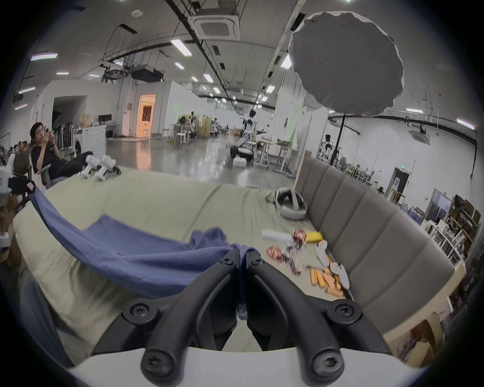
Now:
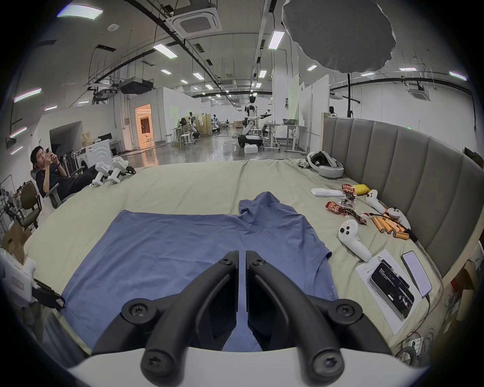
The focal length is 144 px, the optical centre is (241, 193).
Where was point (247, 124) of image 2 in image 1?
[242, 136]
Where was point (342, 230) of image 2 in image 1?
hidden
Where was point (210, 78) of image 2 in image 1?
[219, 82]
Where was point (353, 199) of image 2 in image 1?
[300, 246]
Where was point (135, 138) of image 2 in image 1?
[134, 125]
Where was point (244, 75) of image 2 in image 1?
[253, 85]
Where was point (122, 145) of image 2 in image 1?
[119, 129]
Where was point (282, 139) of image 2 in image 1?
[274, 157]
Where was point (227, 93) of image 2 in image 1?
[233, 99]
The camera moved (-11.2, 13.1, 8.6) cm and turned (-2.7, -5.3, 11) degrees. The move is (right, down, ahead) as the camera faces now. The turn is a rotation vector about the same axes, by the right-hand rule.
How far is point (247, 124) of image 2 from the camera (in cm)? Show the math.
In image 1: (242, 136)
Lens distortion: too large to triangulate
Depth ~ 390.2 cm
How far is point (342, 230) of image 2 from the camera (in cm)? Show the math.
In image 1: hidden, so can't triangulate
Depth ~ 32.6 cm
